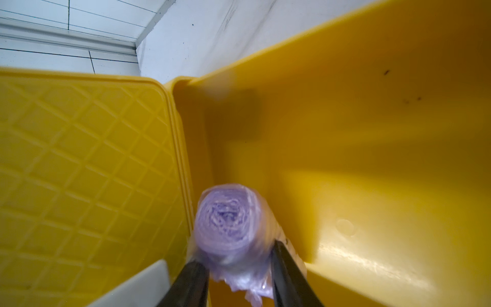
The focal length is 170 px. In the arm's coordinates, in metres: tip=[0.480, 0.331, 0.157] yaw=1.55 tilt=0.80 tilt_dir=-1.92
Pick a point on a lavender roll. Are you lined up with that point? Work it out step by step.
Lavender roll: at (226, 220)
Where the gripper would land if it went straight down: (240, 251)
Gap right in the image: about -0.001 m
Gap up in the image: about 0.021 m
Image right, in the arm's axes = (cos(yaw), sin(yaw)) = (cos(1.55), sin(1.55)) = (0.021, 1.000)
Image up, in the arm's axes = (-sin(yaw), cos(yaw)) = (-1.000, 0.021)
Move = gap right * image right + gap up * image up = -0.001 * (0.021, 1.000) + 0.021 * (-1.000, 0.021) = (-0.021, -0.001) m
Target = tip + move = (0.480, 0.331) + (-0.021, -0.001) = (0.459, 0.330) m
Distance to move = sqrt((-0.021)^2 + (-0.001)^2) = 0.021 m
Lined up (within 0.02 m)? 0.021 >= 0.02, so no
